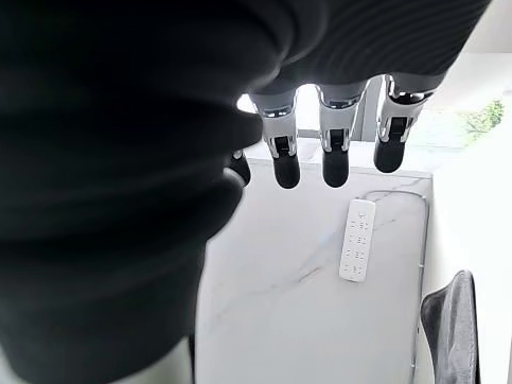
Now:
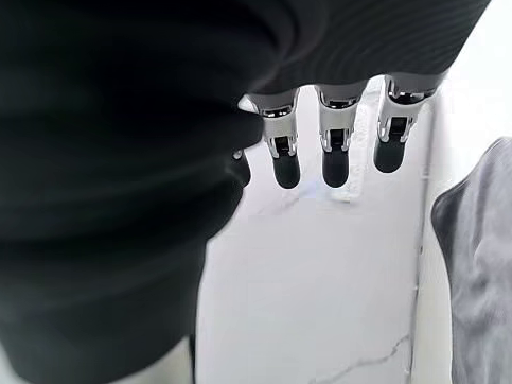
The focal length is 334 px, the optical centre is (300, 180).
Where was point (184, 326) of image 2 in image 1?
on the gripper
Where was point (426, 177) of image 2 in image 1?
[421, 267]
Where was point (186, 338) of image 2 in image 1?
on the gripper
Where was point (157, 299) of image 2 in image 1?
on the gripper
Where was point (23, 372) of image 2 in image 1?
on the gripper
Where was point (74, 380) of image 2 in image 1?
on the gripper
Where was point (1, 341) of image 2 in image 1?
on the gripper
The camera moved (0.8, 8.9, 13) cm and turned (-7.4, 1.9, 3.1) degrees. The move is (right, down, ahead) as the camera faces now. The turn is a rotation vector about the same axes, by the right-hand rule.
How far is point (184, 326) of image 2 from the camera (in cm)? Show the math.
Match in image 1: it moves with the camera, so can't triangulate
Depth ≈ 7.1 cm
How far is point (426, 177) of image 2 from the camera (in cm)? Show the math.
Match in image 1: (421, 267)
Lens distortion: small
Corrected for the turn = (421, 267) rotated by (7.4, -1.9, -3.1) degrees = (409, 215)
Shift in y = 215 − 177 = 38 px
Pixels from centre = 215 − 180 = 35 px
Depth = (focal length × move down − pixels from centre × move ahead) ÷ shift = (334 × 8.9 − 35 × 13) ÷ 38 = (2972.6 − 455) ÷ 38 = 2517.6 ÷ 38 = 66.3 cm
